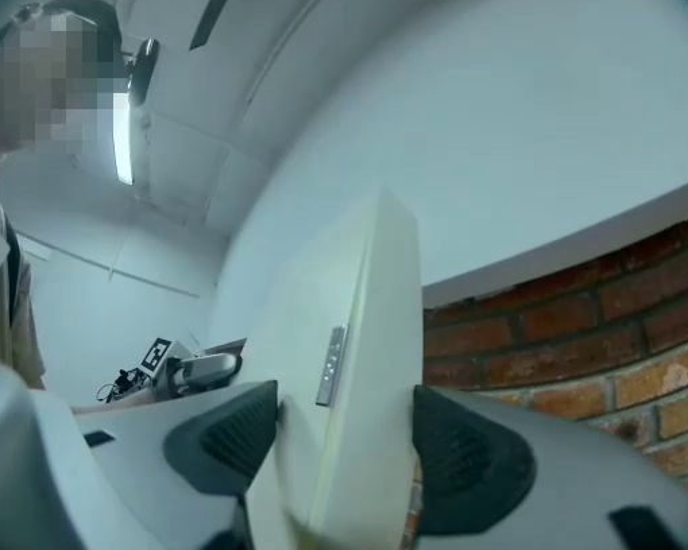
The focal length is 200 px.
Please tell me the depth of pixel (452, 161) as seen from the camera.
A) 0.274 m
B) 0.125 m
A) 0.274 m

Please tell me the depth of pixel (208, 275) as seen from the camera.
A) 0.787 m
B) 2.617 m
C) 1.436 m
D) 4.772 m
B) 2.617 m

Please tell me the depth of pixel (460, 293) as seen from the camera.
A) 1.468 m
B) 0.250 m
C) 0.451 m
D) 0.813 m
B) 0.250 m

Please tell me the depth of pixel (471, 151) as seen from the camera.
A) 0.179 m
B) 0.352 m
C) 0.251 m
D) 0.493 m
C) 0.251 m

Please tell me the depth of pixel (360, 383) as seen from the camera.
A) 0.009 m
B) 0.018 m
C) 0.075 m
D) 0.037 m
C) 0.075 m

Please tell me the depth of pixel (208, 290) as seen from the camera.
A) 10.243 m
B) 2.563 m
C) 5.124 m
B) 2.563 m

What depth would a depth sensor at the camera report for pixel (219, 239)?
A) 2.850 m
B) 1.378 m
A) 2.850 m

